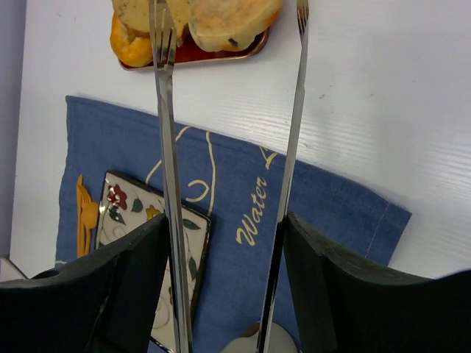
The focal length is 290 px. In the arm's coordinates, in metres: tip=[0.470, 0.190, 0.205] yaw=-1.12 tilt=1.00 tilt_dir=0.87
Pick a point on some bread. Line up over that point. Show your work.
Bread: pixel (228, 22)
Where the gripper would land: (319, 198)
Gap right in the picture ≈ -0.064 m
Gap up in the picture ≈ 0.166 m
Picture right, in the arm's axes = (cos(yaw), sin(yaw)) = (cos(-1.12), sin(-1.12)) = (0.436, -0.900)
Picture up, in the arm's axes = (-sin(yaw), cos(yaw)) = (0.900, 0.436)
Move = gap right × picture right + gap up × picture up = -0.064 × (0.436, -0.900) + 0.166 × (0.900, 0.436) = (0.121, 0.130) m
Goal = tip + move = (0.470, 0.190) + (0.121, 0.130) = (0.591, 0.320) m
Length of the move = √(0.121² + 0.130²) = 0.178 m
Lined up before moving (within 0.02 m)? 0.178 ≥ 0.02, so no
